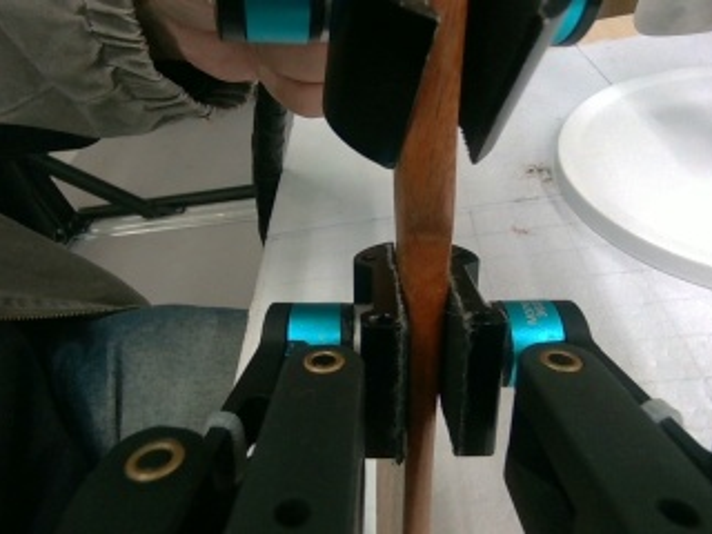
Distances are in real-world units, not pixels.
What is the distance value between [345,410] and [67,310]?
0.356m

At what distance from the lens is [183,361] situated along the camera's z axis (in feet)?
1.057

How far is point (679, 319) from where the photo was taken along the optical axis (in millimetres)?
203

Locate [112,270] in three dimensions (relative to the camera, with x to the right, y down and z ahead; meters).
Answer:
(-0.707, 0.009, 1.409)

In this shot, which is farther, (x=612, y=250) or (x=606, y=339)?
(x=612, y=250)

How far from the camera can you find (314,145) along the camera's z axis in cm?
36.8

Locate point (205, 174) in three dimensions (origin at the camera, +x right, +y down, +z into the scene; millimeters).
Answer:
(-511, -315, 1654)

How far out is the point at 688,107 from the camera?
0.295m

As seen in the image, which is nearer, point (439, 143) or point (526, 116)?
point (439, 143)

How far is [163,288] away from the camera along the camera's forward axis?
130.2 cm

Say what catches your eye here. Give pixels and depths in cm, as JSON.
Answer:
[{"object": "thin wooden handle", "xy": [428, 239], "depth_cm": 8.1}]

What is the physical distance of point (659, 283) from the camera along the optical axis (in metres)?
0.218

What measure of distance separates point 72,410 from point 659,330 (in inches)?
13.08

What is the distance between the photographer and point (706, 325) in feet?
0.652

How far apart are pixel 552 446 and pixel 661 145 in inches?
10.93

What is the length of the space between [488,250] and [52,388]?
29.1cm

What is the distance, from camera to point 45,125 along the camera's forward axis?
0.250 meters

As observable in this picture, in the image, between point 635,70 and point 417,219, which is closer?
point 417,219
